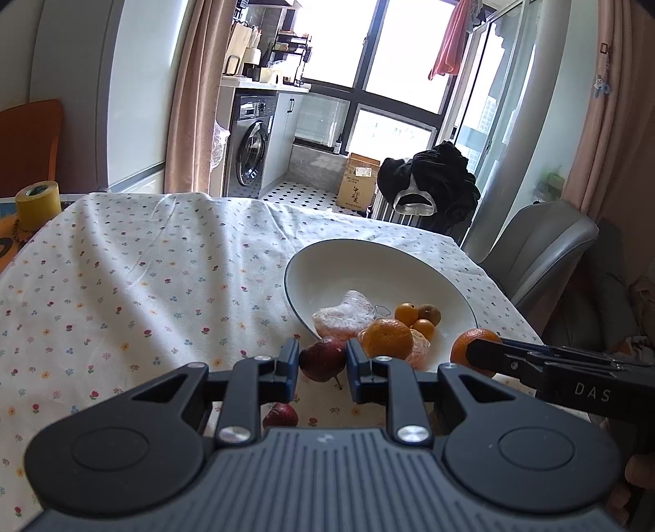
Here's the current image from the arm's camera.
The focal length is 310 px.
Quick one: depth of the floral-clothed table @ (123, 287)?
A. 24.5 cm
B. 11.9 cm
A
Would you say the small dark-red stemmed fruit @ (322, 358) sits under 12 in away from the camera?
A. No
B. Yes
B
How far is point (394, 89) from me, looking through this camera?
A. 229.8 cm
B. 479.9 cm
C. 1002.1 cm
A
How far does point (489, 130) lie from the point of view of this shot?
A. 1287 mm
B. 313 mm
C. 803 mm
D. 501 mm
A
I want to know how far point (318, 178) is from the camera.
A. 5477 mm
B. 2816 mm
B
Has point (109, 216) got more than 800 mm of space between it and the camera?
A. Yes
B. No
B
